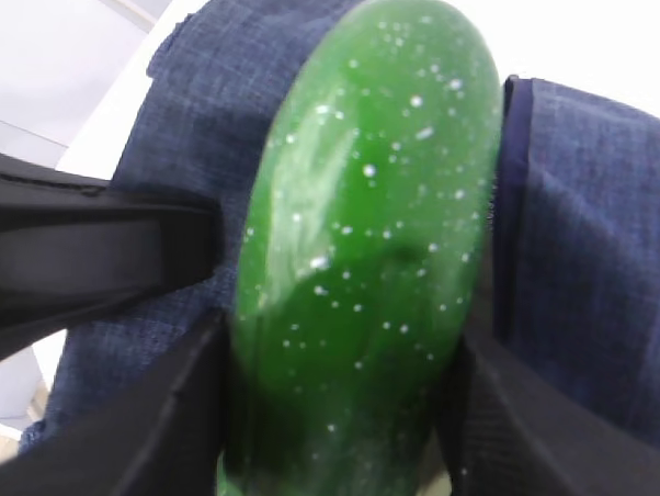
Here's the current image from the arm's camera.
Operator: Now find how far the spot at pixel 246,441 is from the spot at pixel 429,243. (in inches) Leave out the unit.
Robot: 1.9
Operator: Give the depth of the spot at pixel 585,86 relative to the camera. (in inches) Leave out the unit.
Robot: 11.6
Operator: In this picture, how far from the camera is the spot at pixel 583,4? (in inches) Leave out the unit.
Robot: 12.1
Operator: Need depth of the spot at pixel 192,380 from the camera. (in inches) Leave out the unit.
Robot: 3.6
